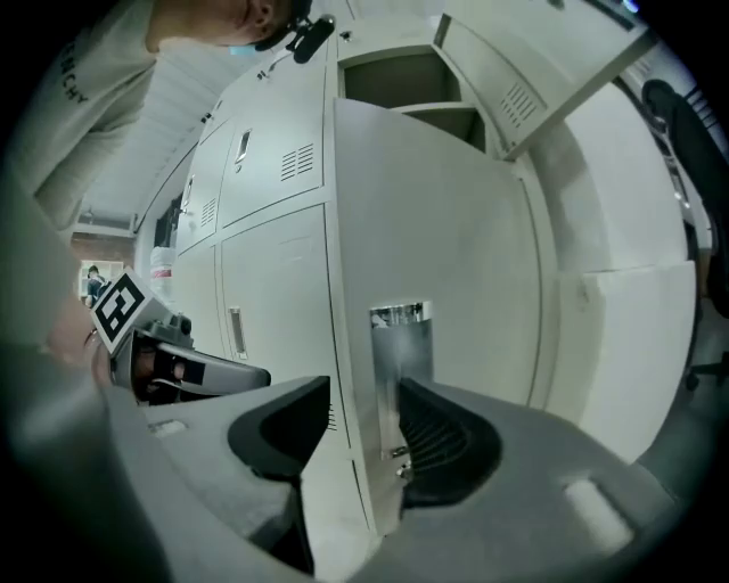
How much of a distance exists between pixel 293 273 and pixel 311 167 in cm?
18.2

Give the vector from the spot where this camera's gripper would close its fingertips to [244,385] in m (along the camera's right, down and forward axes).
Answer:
(-0.099, 0.028, 0.016)

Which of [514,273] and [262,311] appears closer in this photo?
[514,273]

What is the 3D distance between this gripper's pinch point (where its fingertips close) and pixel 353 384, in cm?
15.9

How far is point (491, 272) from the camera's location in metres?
0.188

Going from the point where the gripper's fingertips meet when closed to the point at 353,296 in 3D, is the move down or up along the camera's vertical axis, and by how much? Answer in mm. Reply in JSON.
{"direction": "up", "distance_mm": 48}

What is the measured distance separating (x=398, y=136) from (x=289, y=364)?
410 mm

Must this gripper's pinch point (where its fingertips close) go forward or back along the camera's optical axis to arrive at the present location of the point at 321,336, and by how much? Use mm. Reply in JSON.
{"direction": "forward", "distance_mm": 144}

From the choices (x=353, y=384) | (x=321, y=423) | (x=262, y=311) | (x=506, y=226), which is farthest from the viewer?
(x=262, y=311)

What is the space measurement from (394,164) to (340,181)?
84 millimetres

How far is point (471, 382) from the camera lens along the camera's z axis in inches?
7.80

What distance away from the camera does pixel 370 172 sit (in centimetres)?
22.0

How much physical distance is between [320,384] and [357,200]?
0.750 feet

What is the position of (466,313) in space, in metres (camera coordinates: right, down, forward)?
(0.127, 0.026, 0.198)

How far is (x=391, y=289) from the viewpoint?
22.1 centimetres

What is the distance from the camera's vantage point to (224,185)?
0.310 meters

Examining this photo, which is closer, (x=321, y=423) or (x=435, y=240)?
(x=321, y=423)

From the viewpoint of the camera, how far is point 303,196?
25.0 cm

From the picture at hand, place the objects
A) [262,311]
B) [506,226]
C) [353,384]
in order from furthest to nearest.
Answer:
[262,311] > [353,384] > [506,226]

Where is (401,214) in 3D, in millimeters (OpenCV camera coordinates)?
(48, -103, 213)

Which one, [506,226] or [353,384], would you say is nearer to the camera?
[506,226]

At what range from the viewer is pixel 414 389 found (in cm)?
8.8

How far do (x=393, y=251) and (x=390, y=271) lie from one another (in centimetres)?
2.7

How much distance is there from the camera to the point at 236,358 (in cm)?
31.3

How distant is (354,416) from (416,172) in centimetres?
37.7

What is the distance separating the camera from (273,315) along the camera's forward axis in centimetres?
27.4

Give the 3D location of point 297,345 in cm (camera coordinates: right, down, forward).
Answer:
(-11.0, 8.6, 26.3)
